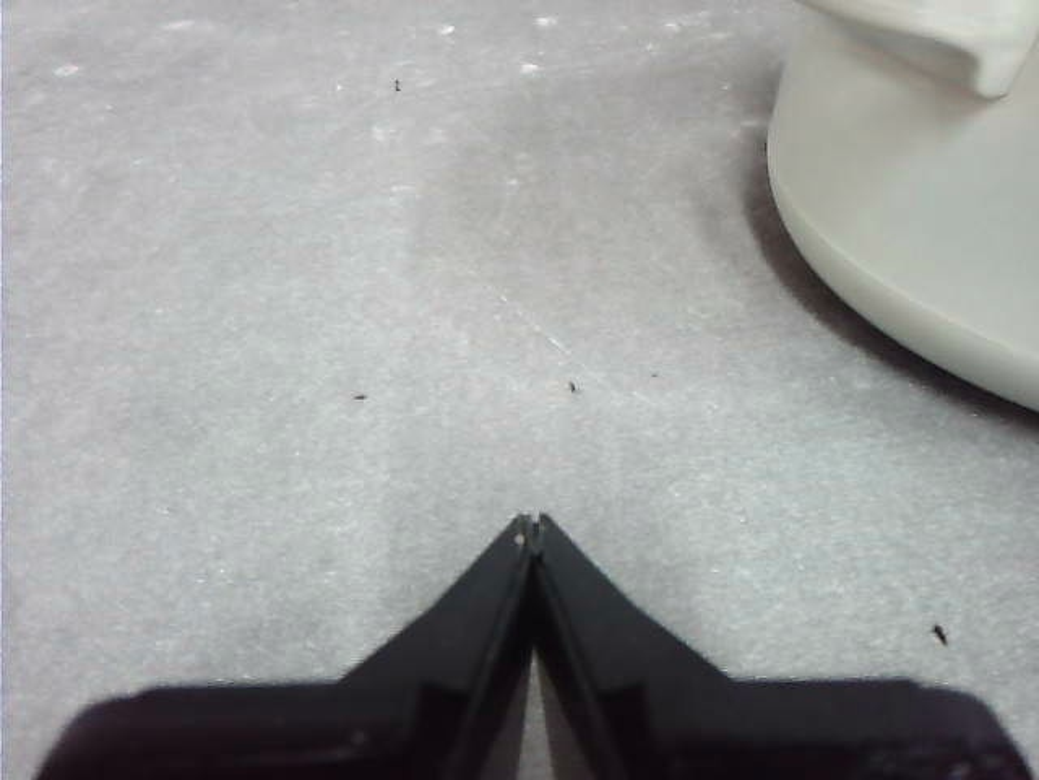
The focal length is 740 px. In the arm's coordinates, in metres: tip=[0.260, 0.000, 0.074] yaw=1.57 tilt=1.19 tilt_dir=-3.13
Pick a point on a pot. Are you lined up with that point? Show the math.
Pot: at (911, 210)
Where the gripper would land if lowered straight down: (544, 701)
Offset right in the picture ≈ 0.106 m
Offset up in the picture ≈ 0.105 m
Picture right, in the arm's axes = (cos(yaw), sin(yaw)) = (cos(1.57), sin(1.57)) = (0.001, 1.000)
Picture up, in the arm's axes = (-sin(yaw), cos(yaw)) = (-1.000, 0.001)
Move = offset right × picture right + offset up × picture up = 0.106 × (0.001, 1.000) + 0.105 × (-1.000, 0.001) = (-0.105, 0.106) m
New position = tip + move = (0.260, 0.000) + (-0.105, 0.106) = (0.155, 0.106) m
Distance to move = √((-0.105)² + 0.106²) = 0.149 m
Lined up (within 0.02 m)? 0.149 ≥ 0.02, so no
